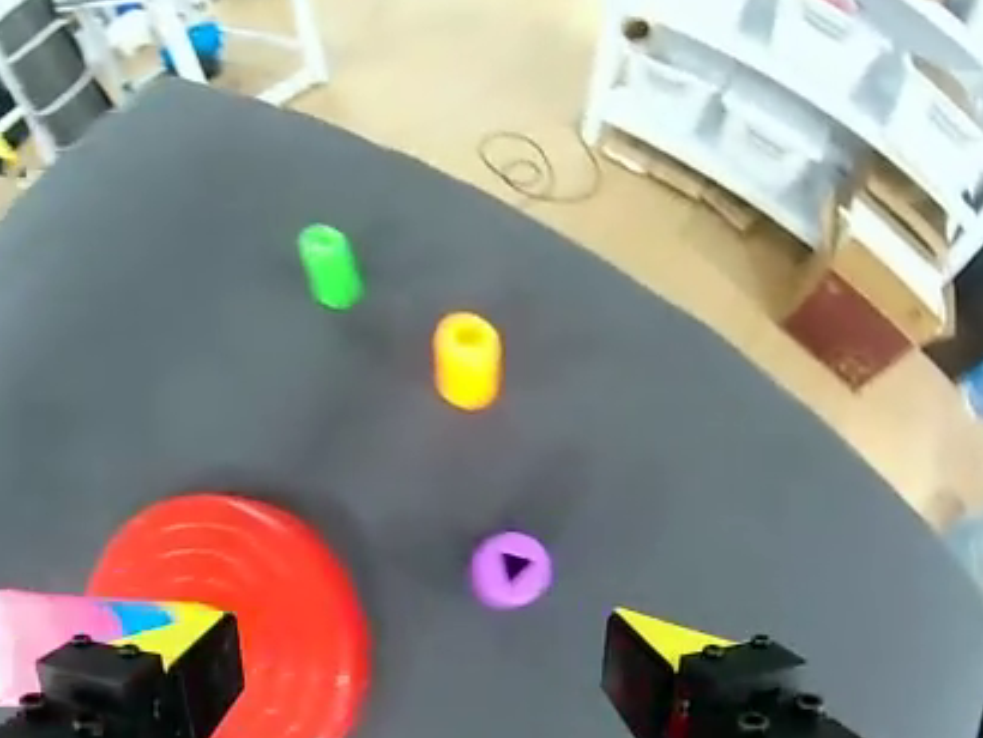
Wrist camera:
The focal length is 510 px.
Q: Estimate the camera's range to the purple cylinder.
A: 21.5 centimeters.
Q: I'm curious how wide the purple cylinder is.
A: 3.5 centimeters.
